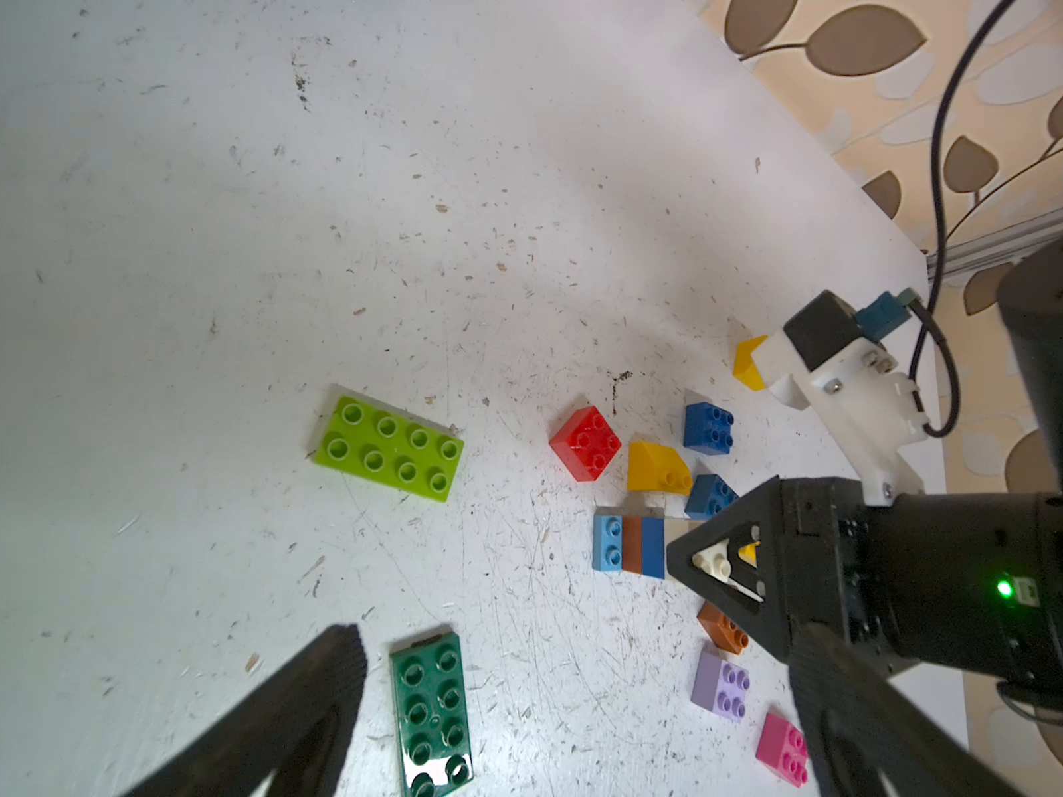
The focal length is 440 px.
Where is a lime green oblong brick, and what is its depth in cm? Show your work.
Pixel: (378, 446)
Edges: (327, 427), (456, 470)
Apparent size = √((456 − 327)² + (470 − 427)²) = 136 px
Real size ≈ 6.2 cm
Depth = focal length × real size / apparent size = 440 × 6.2 / 136 = 20.1 cm
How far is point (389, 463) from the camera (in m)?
0.21
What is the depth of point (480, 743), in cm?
22.6
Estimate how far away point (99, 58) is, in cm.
18.5
